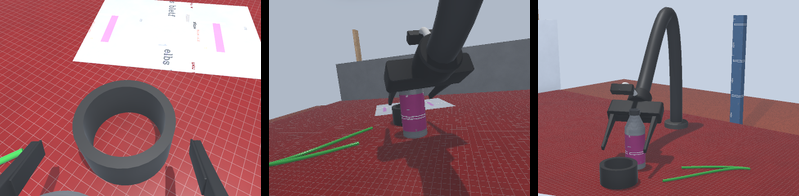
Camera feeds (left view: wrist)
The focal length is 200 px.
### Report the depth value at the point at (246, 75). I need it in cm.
28

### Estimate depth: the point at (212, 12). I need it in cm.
38

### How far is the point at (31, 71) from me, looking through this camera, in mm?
300

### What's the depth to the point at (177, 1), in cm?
42

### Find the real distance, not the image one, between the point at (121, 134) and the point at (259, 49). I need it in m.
0.26

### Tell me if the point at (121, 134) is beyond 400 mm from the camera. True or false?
false

